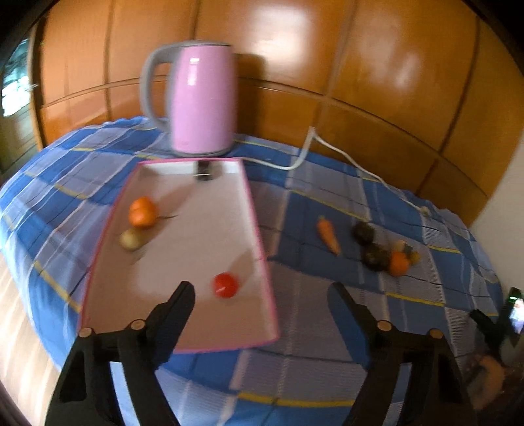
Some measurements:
- the pale round fruit vs the shallow pink-edged tray nearer camera: the pale round fruit
- distance from camera to the red tomato: 184 mm
- distant one of the blue checked bedcover, the pink kettle: the pink kettle
